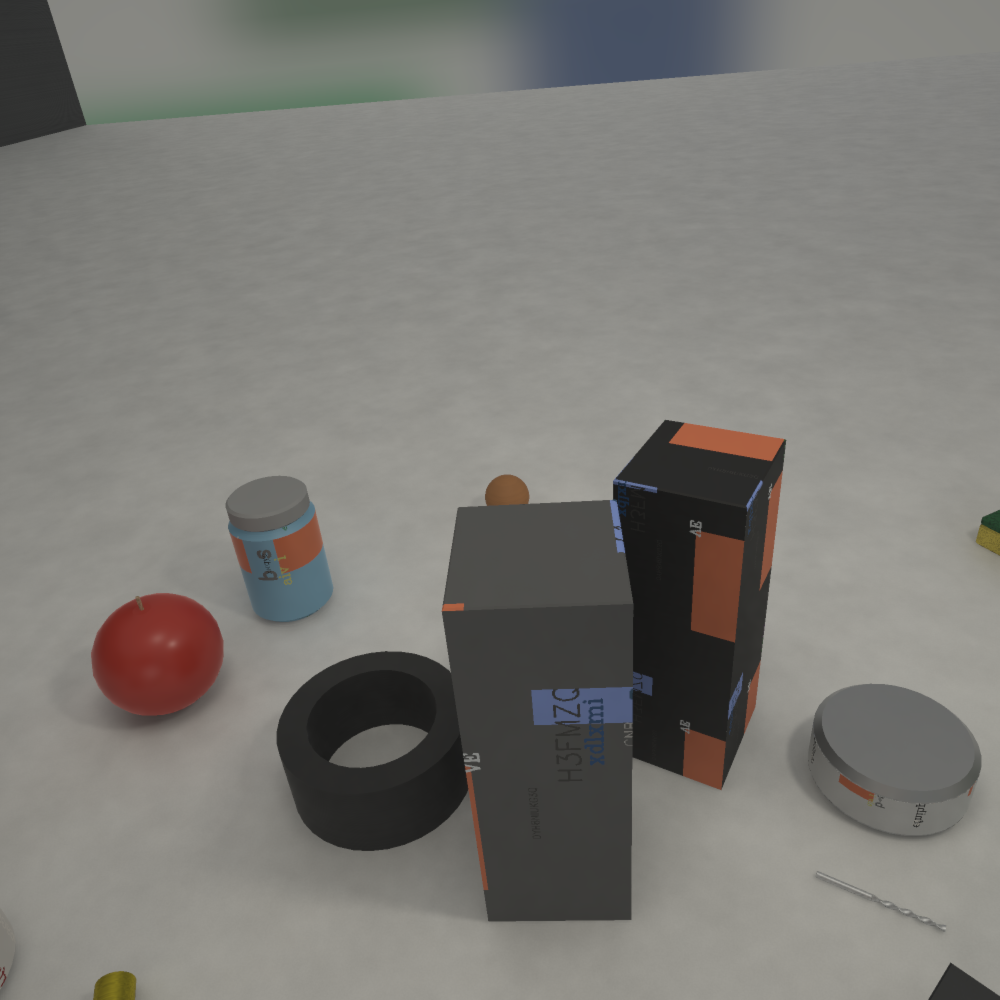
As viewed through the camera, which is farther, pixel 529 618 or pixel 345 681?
pixel 345 681

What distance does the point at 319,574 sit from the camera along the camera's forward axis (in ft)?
2.051

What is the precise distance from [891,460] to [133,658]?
26.24 inches

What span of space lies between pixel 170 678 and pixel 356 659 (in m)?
0.120

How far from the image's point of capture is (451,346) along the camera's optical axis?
1119mm

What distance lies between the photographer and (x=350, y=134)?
10.670ft

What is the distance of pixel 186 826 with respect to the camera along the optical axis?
1.565 feet

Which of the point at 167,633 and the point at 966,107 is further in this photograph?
the point at 966,107

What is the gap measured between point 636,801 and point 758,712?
106 mm

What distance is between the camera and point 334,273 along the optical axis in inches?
58.66

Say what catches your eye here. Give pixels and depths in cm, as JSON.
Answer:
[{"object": "box", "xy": [545, 705], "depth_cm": 33.1}, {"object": "ball", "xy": [506, 491], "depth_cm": 70.8}]

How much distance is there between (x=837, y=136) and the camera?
2304 millimetres

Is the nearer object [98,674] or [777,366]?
[98,674]

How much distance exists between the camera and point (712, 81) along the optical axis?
12.745 ft

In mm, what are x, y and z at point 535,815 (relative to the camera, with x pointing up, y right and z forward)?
(-143, 16, 367)

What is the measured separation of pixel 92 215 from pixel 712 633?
7.543ft

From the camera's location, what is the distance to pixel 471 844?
1.481 feet

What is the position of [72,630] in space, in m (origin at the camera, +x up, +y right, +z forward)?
(-0.104, -0.339, 0.645)
